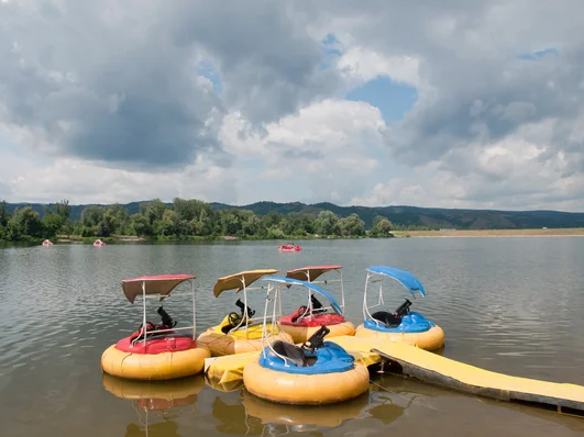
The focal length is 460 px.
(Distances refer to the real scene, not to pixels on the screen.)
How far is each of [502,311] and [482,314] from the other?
2.06m

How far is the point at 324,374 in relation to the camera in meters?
14.2

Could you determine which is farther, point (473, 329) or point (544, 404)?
point (473, 329)

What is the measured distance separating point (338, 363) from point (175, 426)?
5.26 metres

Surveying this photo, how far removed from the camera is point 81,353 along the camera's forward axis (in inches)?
777

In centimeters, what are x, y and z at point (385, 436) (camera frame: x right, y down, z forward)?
(248, 581, 1224)

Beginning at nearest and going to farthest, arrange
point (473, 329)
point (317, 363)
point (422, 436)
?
point (422, 436), point (317, 363), point (473, 329)

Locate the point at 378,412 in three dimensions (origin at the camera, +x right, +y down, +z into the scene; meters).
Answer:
(2.59, 5.81, 13.76)

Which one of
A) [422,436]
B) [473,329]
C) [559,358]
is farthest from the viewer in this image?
[473,329]

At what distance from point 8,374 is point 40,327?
7.81 metres

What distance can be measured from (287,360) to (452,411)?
16.9 feet

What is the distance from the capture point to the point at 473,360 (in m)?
19.0

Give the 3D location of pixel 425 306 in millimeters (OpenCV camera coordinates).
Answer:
(8965, 5989, 31110)

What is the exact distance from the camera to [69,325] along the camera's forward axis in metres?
24.7

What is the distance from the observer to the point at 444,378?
602 inches

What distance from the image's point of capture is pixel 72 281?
42084 mm

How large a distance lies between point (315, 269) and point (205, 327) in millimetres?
6663

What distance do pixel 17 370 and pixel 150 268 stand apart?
37.8 metres

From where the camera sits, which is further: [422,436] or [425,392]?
[425,392]

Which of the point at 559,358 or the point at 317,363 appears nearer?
the point at 317,363

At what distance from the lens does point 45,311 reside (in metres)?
28.3

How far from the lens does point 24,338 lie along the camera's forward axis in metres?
21.9

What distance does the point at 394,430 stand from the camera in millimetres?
12557
